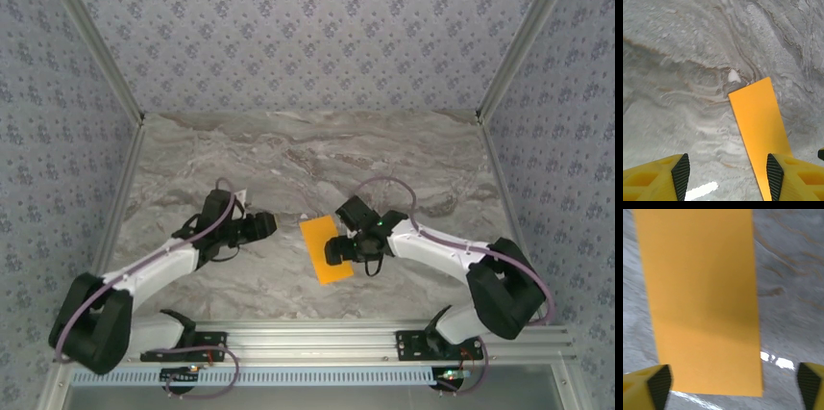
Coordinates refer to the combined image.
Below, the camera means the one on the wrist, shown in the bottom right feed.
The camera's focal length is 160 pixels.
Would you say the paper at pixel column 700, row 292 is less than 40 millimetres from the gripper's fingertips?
No
